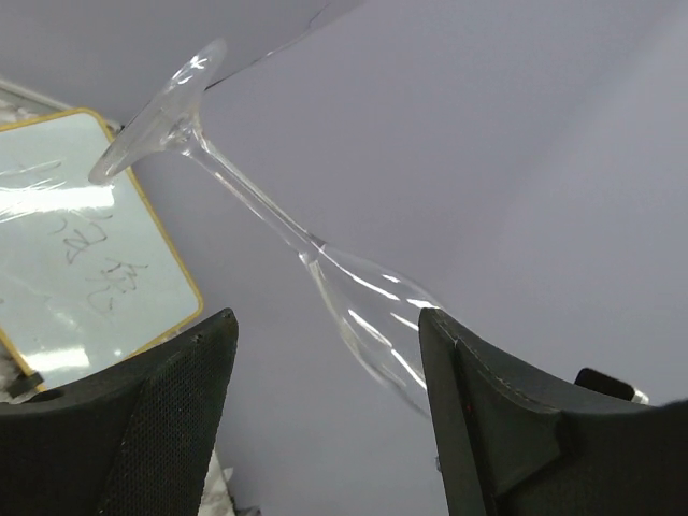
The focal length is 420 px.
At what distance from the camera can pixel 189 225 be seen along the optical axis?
2.598 feet

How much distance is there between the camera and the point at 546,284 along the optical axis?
605 millimetres

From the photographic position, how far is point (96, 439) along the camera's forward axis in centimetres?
6.5

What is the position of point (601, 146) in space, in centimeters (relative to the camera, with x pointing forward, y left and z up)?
(57.9, -35.2, 16.2)

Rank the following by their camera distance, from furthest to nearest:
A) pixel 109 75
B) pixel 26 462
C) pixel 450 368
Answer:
pixel 109 75 → pixel 450 368 → pixel 26 462

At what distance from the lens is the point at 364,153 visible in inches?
27.05

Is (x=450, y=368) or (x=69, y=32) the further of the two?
(x=69, y=32)

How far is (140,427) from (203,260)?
0.743 m

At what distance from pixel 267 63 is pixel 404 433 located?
2.197 ft

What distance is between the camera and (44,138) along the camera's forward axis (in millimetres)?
481

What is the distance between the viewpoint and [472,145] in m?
0.634

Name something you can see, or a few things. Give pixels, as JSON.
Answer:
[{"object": "glass bowl", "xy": [371, 312]}]

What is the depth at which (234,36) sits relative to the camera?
66.5 centimetres

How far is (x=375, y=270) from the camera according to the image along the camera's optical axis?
674 millimetres

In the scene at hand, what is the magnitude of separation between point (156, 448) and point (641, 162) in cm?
67.1

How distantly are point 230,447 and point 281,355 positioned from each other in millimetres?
207

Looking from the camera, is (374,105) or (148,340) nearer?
(148,340)

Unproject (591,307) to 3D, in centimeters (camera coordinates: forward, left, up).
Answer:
(58.7, -34.2, -6.2)
